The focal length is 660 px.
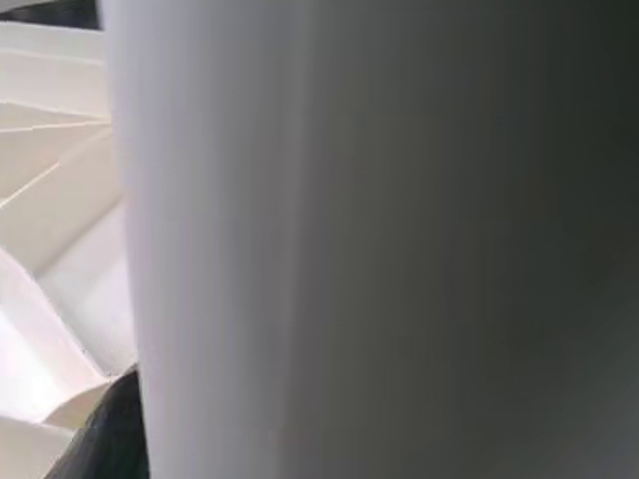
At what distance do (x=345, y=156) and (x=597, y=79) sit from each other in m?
0.016

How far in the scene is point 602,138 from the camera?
4.3 centimetres

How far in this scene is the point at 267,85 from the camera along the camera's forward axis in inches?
1.73

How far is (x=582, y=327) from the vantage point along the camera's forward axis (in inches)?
1.91

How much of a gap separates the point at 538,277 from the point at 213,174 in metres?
0.024

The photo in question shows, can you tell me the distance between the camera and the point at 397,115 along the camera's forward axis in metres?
0.043

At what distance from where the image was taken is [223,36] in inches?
1.73

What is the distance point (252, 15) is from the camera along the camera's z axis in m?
0.043

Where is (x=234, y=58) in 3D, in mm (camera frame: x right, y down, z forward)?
(-6, -12, 44)

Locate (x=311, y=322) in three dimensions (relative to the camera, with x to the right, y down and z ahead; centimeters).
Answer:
(-0.1, 0.6, 4.9)

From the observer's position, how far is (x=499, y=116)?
4.2 centimetres

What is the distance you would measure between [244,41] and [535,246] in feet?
0.078

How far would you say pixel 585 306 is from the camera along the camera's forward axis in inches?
1.88

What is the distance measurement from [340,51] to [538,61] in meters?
0.012

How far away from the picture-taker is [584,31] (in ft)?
0.135

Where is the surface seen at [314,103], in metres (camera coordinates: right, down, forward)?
(0.000, -0.009, 0.044)

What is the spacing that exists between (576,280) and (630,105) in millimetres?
12
